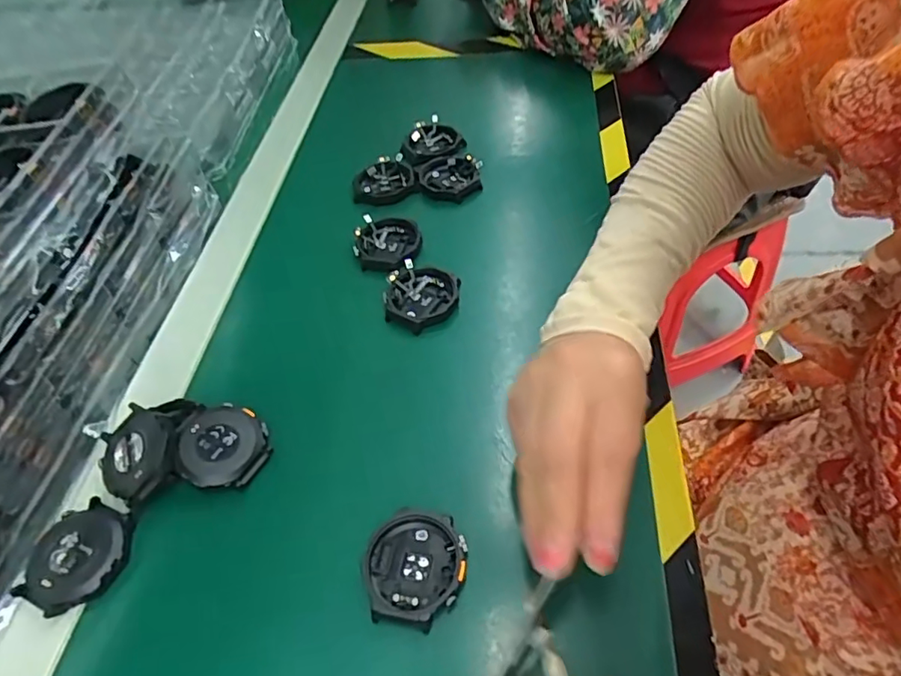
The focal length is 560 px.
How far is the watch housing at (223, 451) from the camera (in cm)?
32.0
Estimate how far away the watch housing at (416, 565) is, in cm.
27.3
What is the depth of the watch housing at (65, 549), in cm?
29.0
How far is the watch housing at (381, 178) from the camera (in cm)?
46.6
